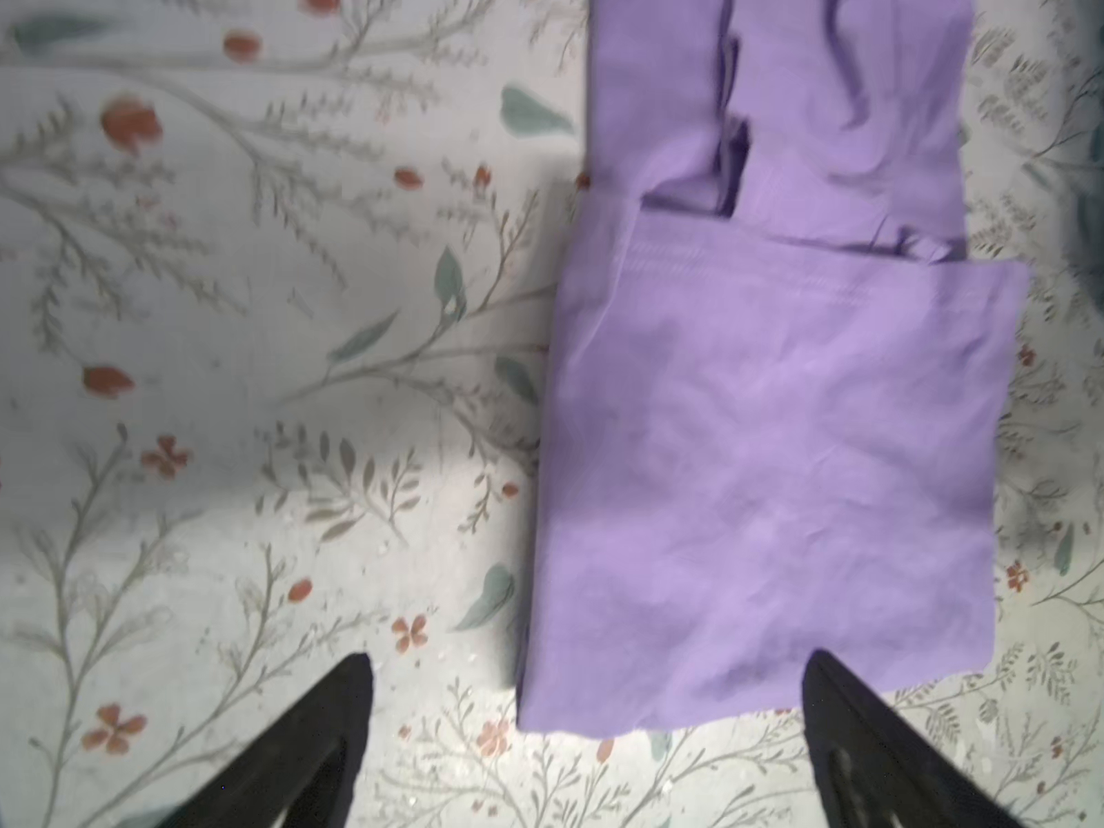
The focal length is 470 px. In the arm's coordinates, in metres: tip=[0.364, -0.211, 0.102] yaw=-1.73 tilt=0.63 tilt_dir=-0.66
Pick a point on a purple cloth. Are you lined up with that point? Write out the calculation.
Purple cloth: at (780, 372)
Spot straight below the gripper: (503, 577)
Error right in the image ≈ 0.117 m
Error up in the image ≈ 0.077 m
Image right, in the arm's axes = (cos(yaw), sin(yaw)) = (cos(-1.73), sin(-1.73)) = (-0.159, -0.987)
Image up, in the arm's axes = (-sin(yaw), cos(yaw)) = (0.987, -0.159)
Move = error right × image right + error up × image up = 0.117 × (-0.159, -0.987) + 0.077 × (0.987, -0.159) = (0.057, -0.128) m
New position = tip + move = (0.364, -0.211) + (0.057, -0.128) = (0.421, -0.339) m
Distance to move = √(0.057² + (-0.128)²) = 0.140 m
Lined up (within 0.02 m)? 0.140 ≥ 0.02, so no
